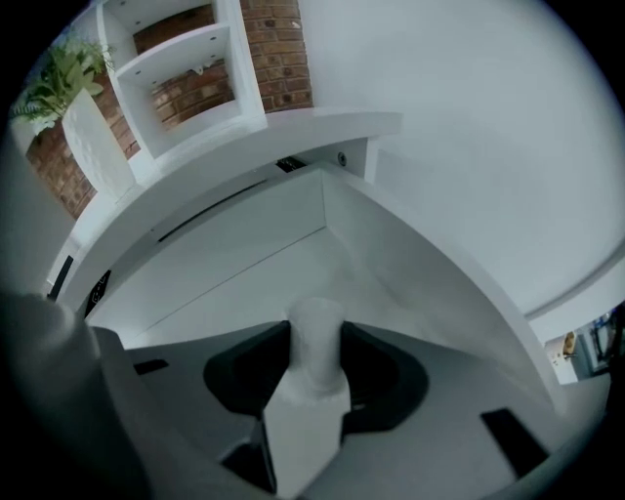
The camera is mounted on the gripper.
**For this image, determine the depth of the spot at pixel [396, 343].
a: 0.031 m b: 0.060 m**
b

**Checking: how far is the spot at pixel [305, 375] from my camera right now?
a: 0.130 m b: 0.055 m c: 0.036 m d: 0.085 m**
d

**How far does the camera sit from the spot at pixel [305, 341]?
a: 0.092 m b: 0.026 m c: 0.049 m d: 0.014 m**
a

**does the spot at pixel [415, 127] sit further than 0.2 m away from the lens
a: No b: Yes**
b

